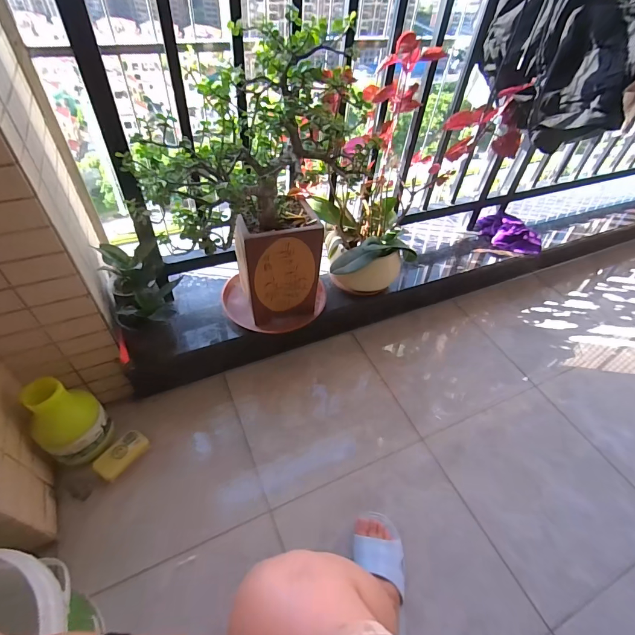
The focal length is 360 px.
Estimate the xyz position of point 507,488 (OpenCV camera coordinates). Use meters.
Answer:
(0.432, 0.390, 0.823)

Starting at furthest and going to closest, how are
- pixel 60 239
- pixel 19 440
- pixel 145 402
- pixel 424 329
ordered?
pixel 424 329
pixel 145 402
pixel 19 440
pixel 60 239

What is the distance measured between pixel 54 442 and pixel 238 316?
473 mm

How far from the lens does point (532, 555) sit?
2.448ft

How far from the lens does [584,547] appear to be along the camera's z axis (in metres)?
0.766

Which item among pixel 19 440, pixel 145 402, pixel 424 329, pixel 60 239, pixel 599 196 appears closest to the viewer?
pixel 60 239

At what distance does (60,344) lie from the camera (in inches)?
29.41

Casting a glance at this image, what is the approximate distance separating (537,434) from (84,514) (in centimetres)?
107.6

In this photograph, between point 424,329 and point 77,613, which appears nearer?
point 77,613

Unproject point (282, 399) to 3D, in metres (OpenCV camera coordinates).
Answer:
(-0.093, 0.220, 0.972)

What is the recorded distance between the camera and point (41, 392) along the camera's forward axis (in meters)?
0.684

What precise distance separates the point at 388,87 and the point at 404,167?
23.6 centimetres

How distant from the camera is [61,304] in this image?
67.9 cm

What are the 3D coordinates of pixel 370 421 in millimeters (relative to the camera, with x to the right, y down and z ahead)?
(137, 268, 930)

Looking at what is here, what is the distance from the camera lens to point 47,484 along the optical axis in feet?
2.478

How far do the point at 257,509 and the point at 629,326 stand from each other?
1.396 metres

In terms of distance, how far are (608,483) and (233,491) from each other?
0.900m

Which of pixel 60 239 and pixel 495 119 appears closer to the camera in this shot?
pixel 60 239

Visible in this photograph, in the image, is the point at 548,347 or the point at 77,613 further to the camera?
the point at 548,347

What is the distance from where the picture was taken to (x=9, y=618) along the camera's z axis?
449 mm

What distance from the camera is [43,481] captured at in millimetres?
744

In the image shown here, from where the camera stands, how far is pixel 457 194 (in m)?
1.256

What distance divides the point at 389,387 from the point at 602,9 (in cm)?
89.5
